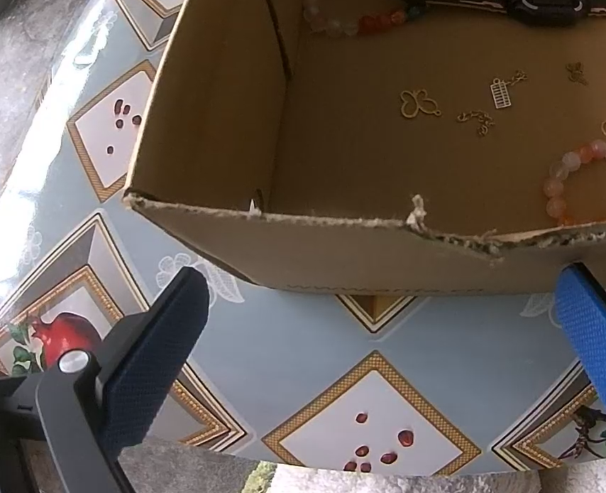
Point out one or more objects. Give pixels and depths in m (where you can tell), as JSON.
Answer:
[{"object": "gold abacus-like charm", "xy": [503, 91], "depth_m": 0.202}, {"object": "small dark-gold charm", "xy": [576, 72], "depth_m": 0.197}, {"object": "table", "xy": [381, 438], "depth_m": 0.177}, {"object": "cardboard box", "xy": [381, 261]}]

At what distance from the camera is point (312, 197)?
0.207 m

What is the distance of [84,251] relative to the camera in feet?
0.723

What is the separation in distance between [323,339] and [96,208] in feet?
0.464

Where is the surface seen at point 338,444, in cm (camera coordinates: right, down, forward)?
(1.2, 8.9, 18.1)

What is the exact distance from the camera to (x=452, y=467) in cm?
17.0

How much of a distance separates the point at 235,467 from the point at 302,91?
2.132ft

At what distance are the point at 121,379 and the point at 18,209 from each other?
0.220m

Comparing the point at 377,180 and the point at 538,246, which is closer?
the point at 538,246

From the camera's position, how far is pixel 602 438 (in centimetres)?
15.6

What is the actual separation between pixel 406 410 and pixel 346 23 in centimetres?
20.5

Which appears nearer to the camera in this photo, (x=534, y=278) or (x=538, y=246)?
(x=538, y=246)

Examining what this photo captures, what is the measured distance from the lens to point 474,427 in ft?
0.559

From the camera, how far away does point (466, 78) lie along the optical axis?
208 millimetres

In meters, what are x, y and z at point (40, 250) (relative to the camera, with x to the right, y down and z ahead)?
(-0.157, 0.011, 0.226)

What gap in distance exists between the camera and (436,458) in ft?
0.564

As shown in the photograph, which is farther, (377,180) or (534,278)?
(377,180)

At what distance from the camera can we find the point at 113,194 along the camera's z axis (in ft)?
0.742
